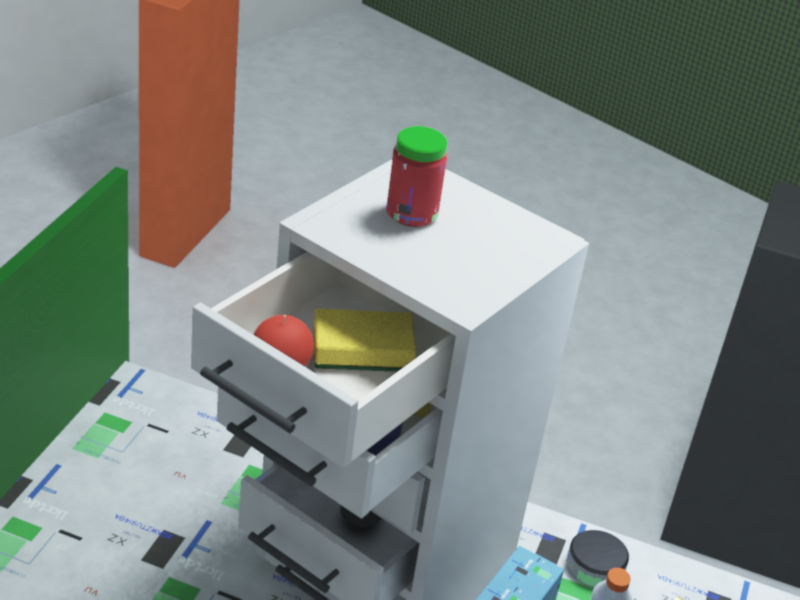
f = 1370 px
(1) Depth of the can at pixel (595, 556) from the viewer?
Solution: The can at pixel (595, 556) sits 191 cm from the camera.
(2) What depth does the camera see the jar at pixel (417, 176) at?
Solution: The jar at pixel (417, 176) sits 153 cm from the camera.
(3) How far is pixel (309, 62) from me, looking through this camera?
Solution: The photo places pixel (309, 62) at a depth of 501 cm.
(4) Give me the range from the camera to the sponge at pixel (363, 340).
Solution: The sponge at pixel (363, 340) sits 152 cm from the camera.
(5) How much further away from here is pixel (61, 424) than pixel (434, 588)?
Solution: How much farther pixel (61, 424) is than pixel (434, 588) from the camera: 32 cm.
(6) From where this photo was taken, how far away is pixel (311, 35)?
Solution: The camera sees pixel (311, 35) at a depth of 518 cm.
